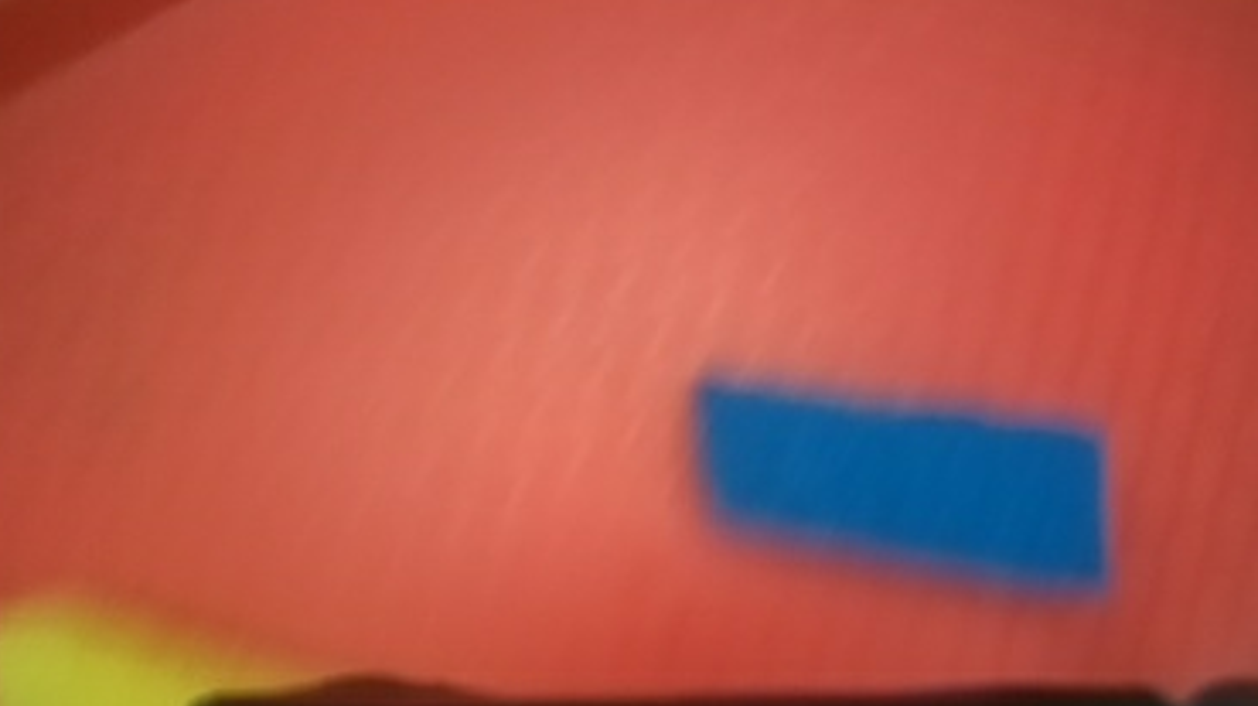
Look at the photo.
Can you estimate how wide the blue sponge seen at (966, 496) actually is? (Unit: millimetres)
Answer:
That'd be about 25 millimetres.
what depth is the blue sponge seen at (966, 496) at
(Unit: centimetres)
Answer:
The depth is 18.3 centimetres.
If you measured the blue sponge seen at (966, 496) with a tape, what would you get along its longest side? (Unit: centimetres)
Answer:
close to 6.7 centimetres
